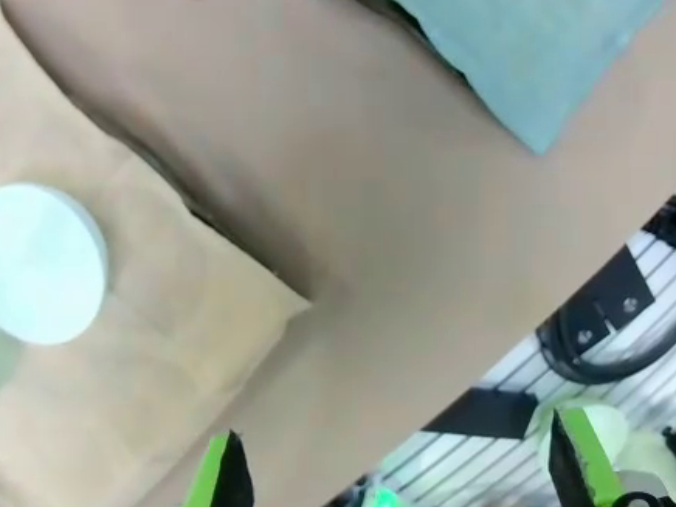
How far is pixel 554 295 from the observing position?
1.380ft

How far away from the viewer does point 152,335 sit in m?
0.416

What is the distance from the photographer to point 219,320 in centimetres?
40.4

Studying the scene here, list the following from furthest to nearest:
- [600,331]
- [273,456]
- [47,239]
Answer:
[600,331], [273,456], [47,239]

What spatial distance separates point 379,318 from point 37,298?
0.250 m

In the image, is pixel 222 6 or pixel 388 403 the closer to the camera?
pixel 222 6

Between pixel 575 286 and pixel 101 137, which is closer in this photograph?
pixel 101 137

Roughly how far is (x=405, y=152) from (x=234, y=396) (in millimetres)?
233

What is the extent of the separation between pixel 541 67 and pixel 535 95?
0.067 feet

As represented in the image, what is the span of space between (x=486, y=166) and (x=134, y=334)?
29.2 cm

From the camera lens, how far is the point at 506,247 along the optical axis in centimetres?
40.6

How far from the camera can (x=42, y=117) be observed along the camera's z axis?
35.1cm

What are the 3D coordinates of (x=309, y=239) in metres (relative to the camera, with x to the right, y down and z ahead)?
(-0.020, -0.010, 0.401)

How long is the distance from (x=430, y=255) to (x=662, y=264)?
34.2 centimetres

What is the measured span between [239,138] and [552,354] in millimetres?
424

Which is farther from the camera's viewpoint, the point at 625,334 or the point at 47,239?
the point at 625,334

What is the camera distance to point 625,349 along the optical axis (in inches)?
23.96

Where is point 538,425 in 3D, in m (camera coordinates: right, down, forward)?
(0.238, 0.207, 0.624)

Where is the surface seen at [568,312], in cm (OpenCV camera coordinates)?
(24.7, 6.5, 57.1)

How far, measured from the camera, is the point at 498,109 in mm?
349

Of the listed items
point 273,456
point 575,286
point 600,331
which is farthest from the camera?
point 600,331

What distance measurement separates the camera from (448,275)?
1.355 feet

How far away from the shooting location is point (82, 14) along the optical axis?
0.340m
